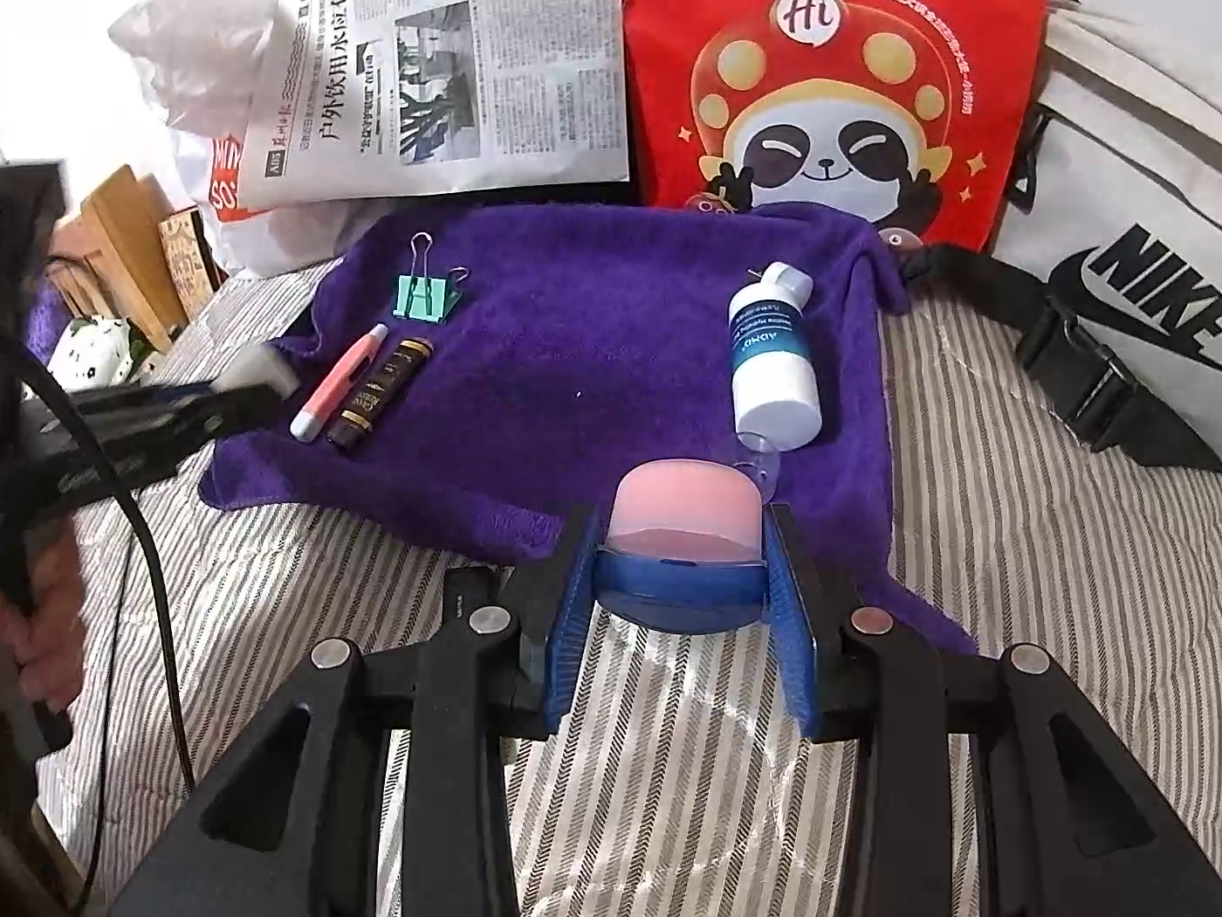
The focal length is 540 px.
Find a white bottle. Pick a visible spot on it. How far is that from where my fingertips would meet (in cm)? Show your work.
Where the fingertips would meet: pixel (685, 529), depth ≈ 12.9 cm
White bottle: pixel (773, 376), depth ≈ 21.4 cm
Ahead = object depth - fingertip depth = 21.4 - 12.9 = 8.5 cm
Right of the fingertips ≈ 3.6 cm
Down from the fingertips ≈ -3.8 cm
Distance = √(ahead² + right² + down²) = √(8.5² + 3.6² + (-3.8)²) = 10.0 cm
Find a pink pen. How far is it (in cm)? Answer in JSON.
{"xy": [312, 416], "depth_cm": 24.5}
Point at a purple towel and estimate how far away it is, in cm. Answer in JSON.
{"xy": [580, 361], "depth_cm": 27.4}
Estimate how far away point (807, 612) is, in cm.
8.1
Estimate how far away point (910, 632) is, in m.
0.07
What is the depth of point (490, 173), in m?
0.30
